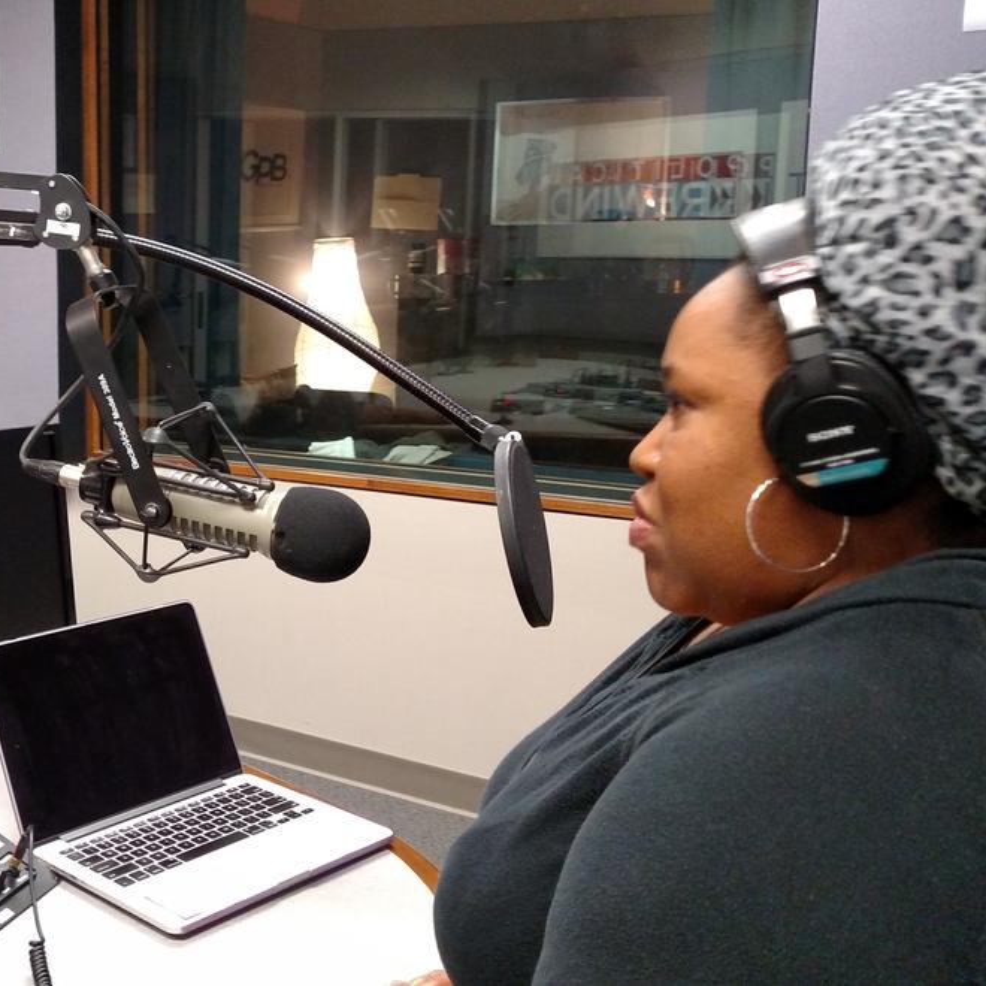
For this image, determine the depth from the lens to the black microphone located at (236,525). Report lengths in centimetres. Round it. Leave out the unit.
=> 119
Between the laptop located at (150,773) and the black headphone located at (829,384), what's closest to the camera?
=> black headphone
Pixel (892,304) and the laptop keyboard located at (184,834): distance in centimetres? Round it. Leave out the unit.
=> 87
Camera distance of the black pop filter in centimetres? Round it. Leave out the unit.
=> 114
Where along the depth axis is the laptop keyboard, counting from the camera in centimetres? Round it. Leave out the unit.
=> 158
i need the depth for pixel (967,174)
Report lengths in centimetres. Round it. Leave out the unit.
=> 95
